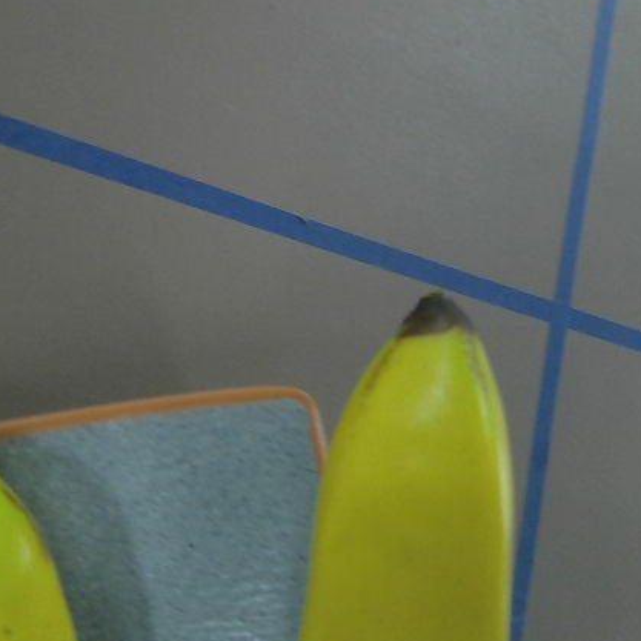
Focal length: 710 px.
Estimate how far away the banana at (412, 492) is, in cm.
11.8
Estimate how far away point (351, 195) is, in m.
0.296
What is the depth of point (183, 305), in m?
0.265
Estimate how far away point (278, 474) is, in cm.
21.4
